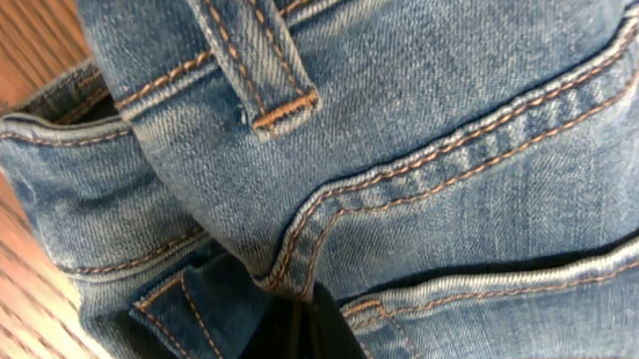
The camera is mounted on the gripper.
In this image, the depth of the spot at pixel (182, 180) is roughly 3.5 inches.
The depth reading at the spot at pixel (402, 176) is 3.8 inches.
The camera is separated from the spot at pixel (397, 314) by 4.5 inches.
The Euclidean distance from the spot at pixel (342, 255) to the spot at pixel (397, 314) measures 1.1 inches.
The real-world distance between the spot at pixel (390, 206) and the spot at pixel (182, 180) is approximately 2.1 inches.
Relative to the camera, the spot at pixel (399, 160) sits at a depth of 3.7 inches.
